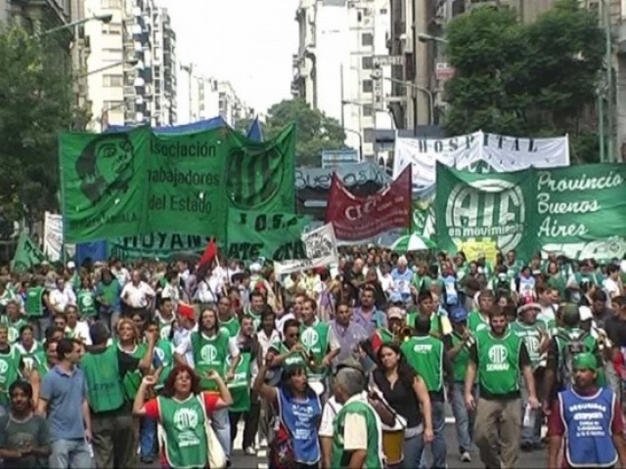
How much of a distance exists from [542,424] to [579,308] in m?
1.59

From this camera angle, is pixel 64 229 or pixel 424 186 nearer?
pixel 64 229

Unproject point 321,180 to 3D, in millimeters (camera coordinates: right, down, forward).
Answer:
(244, -1596, 57688)

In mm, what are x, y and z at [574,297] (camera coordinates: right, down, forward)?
(2765, 667, 20734)

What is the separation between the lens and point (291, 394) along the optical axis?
12.1 m

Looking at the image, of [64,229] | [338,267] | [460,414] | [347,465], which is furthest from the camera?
[338,267]

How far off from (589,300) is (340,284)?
2.69 m

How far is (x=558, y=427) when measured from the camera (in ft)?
36.1

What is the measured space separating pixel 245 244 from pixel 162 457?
9.70 meters

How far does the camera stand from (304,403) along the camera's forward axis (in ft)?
40.0

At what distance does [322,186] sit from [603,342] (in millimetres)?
42053

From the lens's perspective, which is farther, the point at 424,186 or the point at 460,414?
the point at 424,186

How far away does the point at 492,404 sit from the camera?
45.5 feet

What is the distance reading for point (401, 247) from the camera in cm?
3319

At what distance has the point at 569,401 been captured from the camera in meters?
11.0

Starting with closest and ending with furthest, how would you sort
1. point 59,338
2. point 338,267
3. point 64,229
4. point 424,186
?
point 59,338
point 64,229
point 338,267
point 424,186

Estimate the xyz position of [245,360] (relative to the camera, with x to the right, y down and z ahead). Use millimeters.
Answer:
(-528, 991, 15469)

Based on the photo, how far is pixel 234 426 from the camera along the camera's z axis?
54.6ft

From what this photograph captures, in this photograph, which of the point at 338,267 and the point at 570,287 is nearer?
the point at 570,287

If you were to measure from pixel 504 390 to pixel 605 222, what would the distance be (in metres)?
9.95

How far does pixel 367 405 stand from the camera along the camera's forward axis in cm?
1028

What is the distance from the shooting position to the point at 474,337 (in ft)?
46.5

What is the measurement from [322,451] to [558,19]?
4128 centimetres
